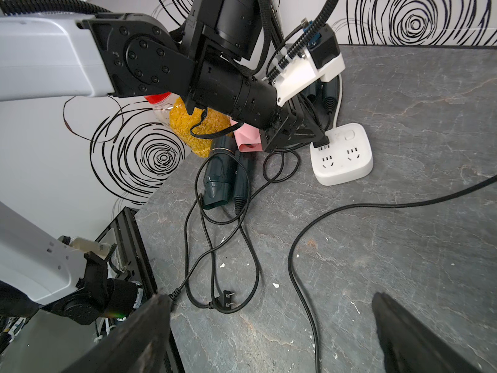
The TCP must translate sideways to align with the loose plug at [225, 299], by 0.079 meters left.
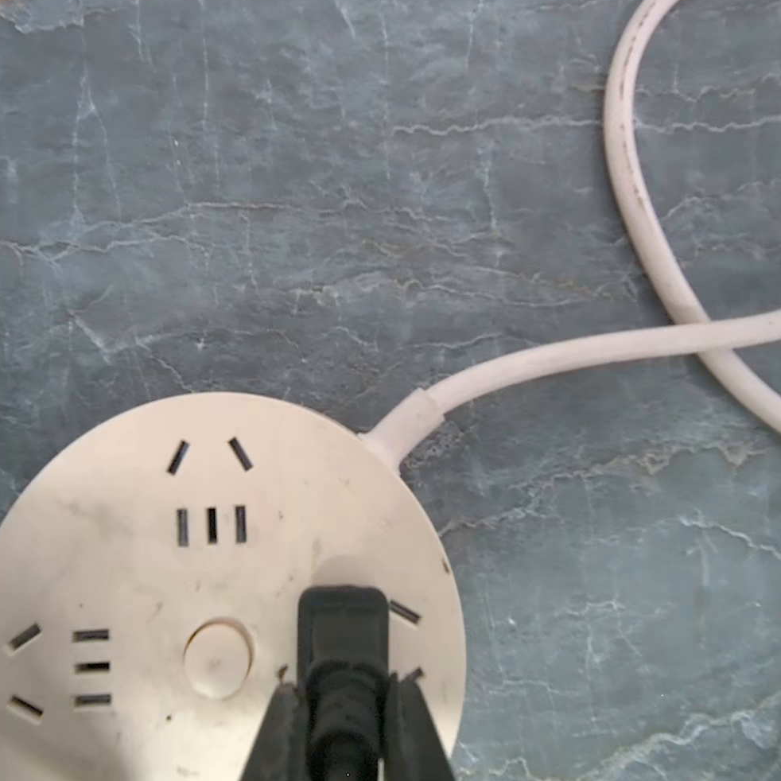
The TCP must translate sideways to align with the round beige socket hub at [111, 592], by 0.051 meters left.
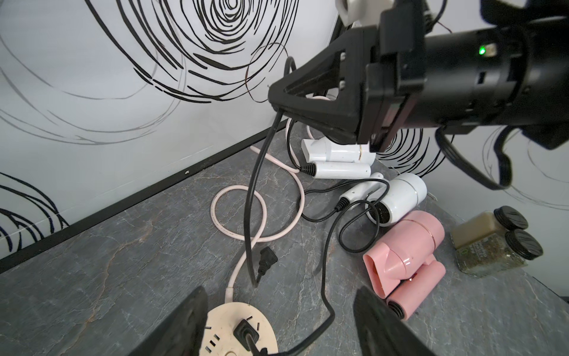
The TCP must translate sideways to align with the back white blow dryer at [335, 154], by 0.114 meters right.
